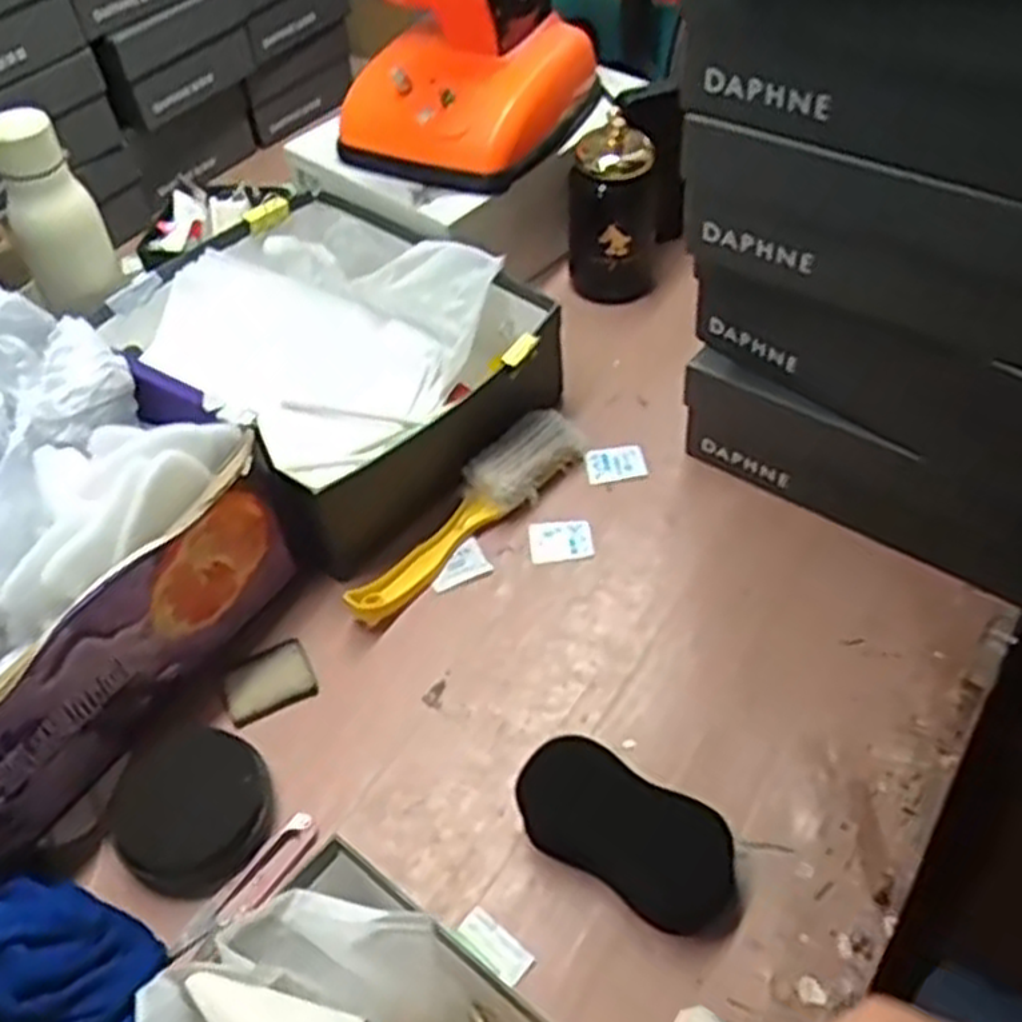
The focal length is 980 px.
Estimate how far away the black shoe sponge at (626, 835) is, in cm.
56.4
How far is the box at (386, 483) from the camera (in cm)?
79.9
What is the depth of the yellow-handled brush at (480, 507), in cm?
72.9
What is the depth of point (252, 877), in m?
0.566
